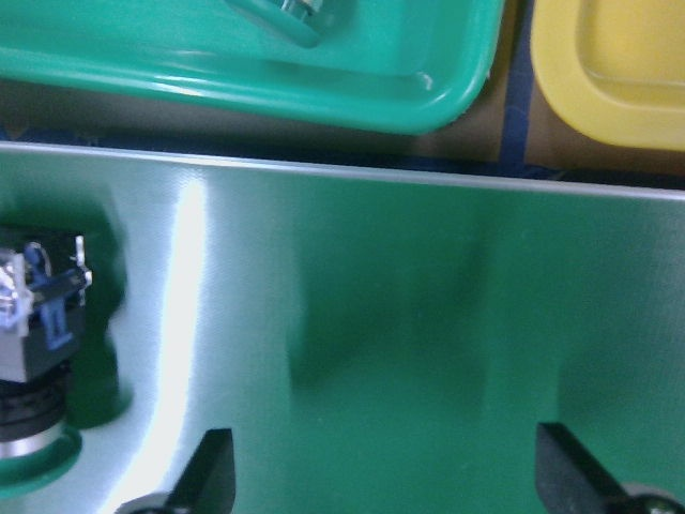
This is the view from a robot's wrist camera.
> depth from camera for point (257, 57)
The camera is 8.0in from point (257, 57).
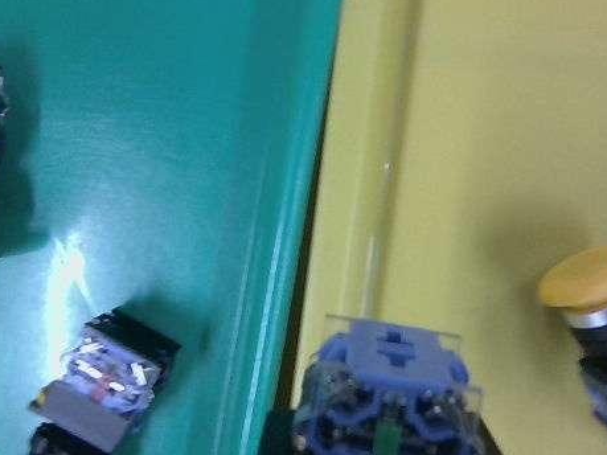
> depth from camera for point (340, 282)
The camera is 8.5in from point (340, 282).
